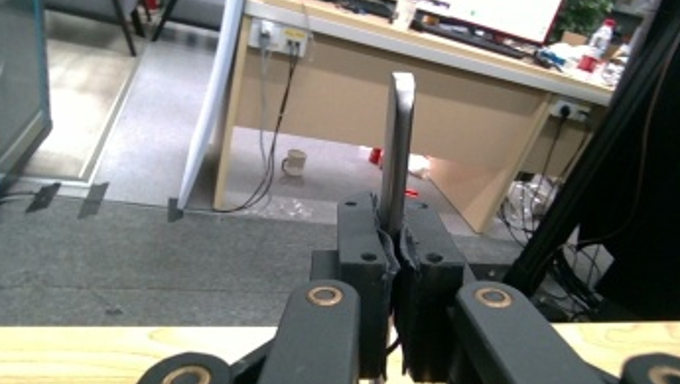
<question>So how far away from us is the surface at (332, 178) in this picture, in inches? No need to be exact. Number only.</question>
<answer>79</answer>
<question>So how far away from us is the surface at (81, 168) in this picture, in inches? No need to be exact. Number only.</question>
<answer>60</answer>
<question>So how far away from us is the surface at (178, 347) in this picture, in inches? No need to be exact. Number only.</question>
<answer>10</answer>
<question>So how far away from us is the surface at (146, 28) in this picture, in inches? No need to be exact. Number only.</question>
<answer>131</answer>
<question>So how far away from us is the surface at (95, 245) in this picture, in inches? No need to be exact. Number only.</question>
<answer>48</answer>
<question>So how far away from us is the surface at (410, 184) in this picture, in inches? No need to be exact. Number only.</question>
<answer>87</answer>
